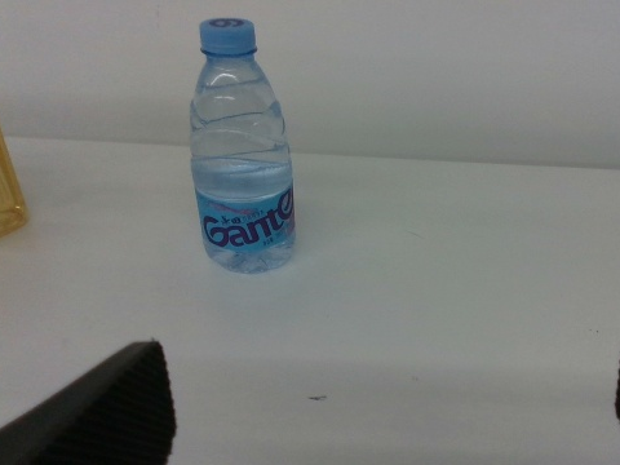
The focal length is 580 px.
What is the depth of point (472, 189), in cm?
54.6
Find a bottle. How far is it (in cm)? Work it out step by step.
Position in the image: (240, 159)
Endpoints: (191, 148), (285, 142)
Span in the image = √((285 − 191)² + (148 − 142)²) = 94 px
Actual span ≈ 6.0 cm
Distance from the camera = focal length × actual span / span in the image = 580 × 6.0 / 94 = 37.0 cm
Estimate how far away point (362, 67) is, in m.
0.600
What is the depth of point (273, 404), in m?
0.316
